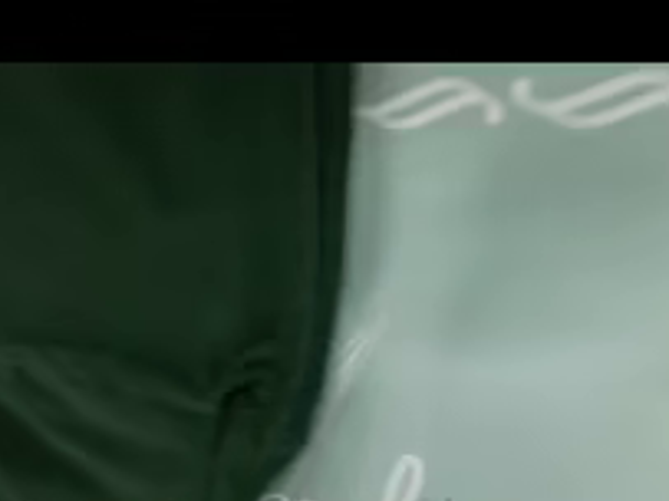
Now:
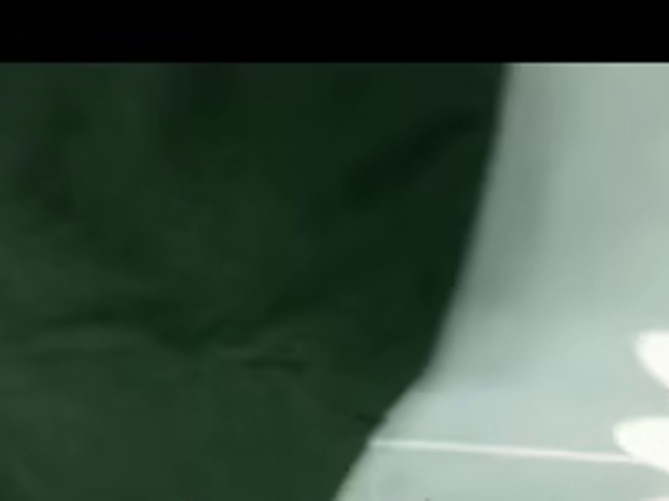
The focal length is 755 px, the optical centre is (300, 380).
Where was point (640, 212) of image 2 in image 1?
out of view
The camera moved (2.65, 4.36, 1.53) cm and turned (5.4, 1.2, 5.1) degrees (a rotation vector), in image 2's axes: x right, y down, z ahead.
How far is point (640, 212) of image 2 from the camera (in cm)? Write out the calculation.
Match in image 1: out of view, so can't triangulate
Estimated depth ≈ 15.1 cm
